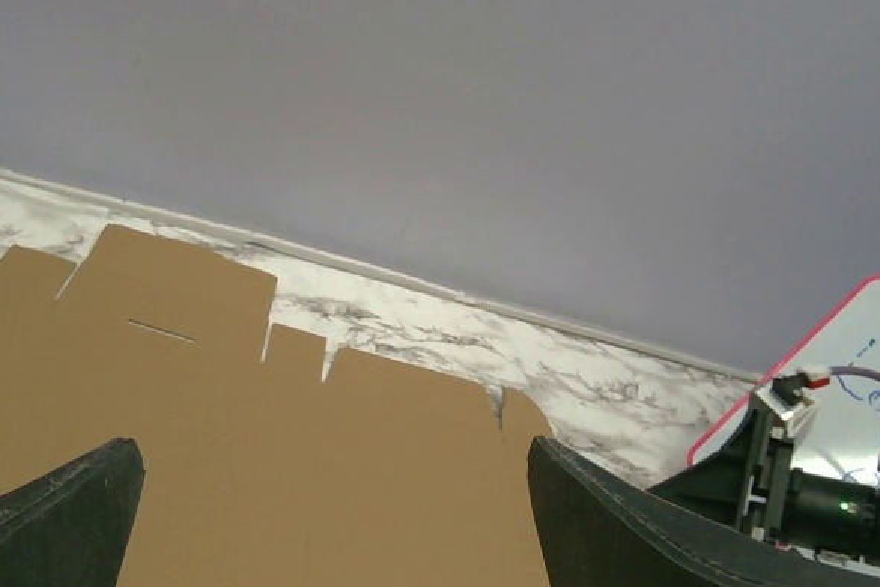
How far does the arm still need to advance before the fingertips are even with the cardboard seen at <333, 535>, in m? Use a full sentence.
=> Measured along the approach axis, the fingertips are short of the cardboard seen at <333, 535> by 0.136 m.
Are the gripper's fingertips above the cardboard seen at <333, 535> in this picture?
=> Yes.
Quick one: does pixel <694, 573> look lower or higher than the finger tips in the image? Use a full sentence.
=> In the image, pixel <694, 573> appears lower than the finger tips.
